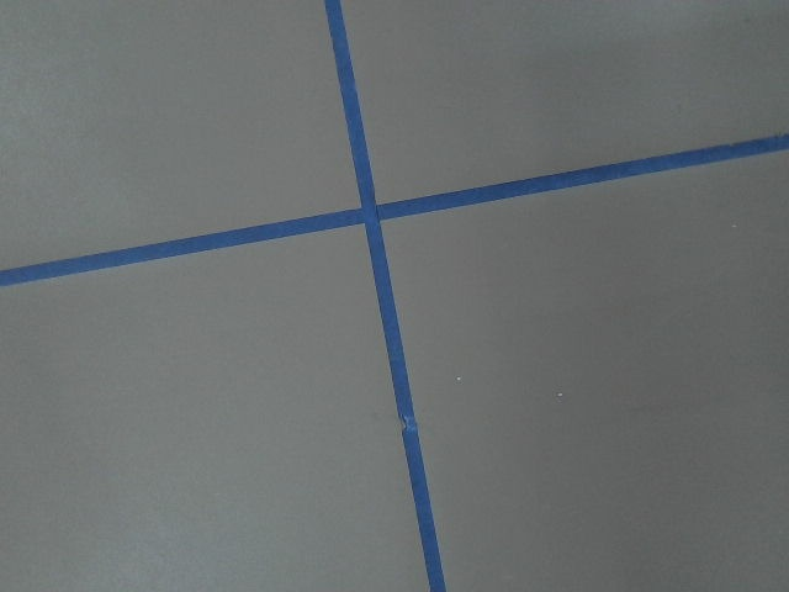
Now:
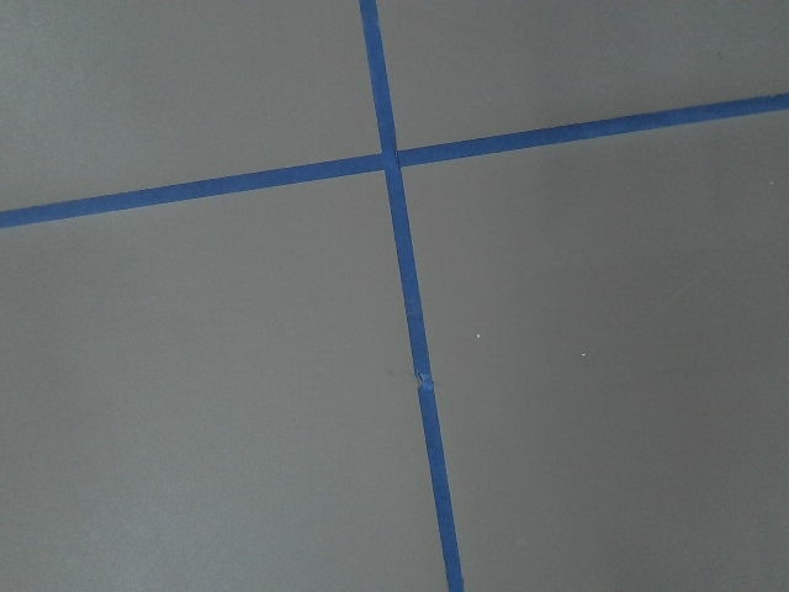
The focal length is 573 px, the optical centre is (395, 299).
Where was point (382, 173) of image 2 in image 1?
[362, 226]
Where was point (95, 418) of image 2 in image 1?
[91, 468]
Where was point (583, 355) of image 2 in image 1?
[559, 395]
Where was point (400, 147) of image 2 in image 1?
[378, 201]
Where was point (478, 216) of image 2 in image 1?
[455, 264]
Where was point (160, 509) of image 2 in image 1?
[156, 555]
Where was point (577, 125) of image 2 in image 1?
[546, 176]
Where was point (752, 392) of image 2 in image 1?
[723, 426]
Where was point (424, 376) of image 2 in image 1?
[408, 419]
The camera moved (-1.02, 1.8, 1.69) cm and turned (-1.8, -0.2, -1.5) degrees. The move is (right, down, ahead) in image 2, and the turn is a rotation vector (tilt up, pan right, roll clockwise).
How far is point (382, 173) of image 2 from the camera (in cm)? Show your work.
In image 1: (362, 226)
Lens distortion: small
With the camera's turn undone = (362, 226) rotated by (1.8, 0.2, 1.5) degrees = (366, 207)
Parallax in y = 207 − 173 = 34 px
Pixels from centre = 207 − 299 = -92 px
Depth = (focal length × move down − pixels from centre × move ahead) / parallax = (573 × 1.8 − (-92) × 1.69) / 34 = (1031.4 − (-155.48)) / 34 = 1186.88 / 34 = 34.9 cm
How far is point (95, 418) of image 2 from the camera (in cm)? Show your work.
In image 1: (91, 468)
Lens distortion: small
With the camera's turn undone = (91, 468) rotated by (1.8, 0.2, 1.5) degrees = (92, 440)
Parallax in y = 440 − 418 = 22 px
Pixels from centre = 440 − 299 = 141 px
Depth = (focal length × move down − pixels from centre × move ahead) / parallax = (573 × 1.8 − 141 × 1.69) / 22 = (1031.4 − 238.29) / 22 = 793.11 / 22 = 36.1 cm
